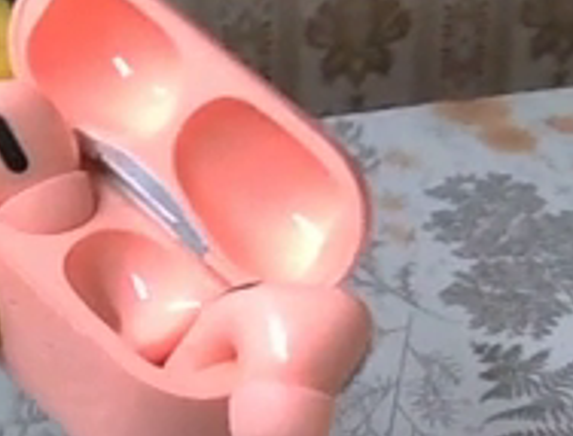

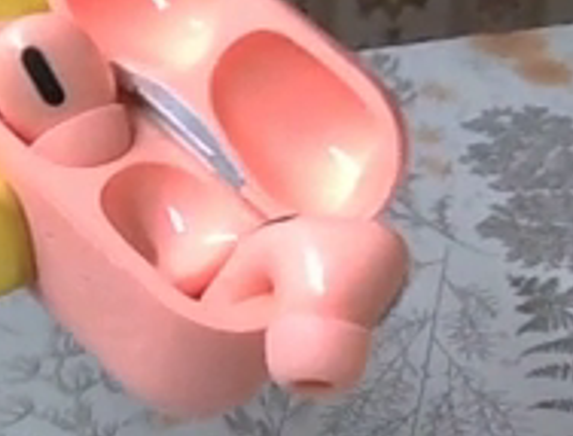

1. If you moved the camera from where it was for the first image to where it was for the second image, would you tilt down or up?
down
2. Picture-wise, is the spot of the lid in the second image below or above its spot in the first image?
above
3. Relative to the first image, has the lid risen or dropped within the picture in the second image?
risen
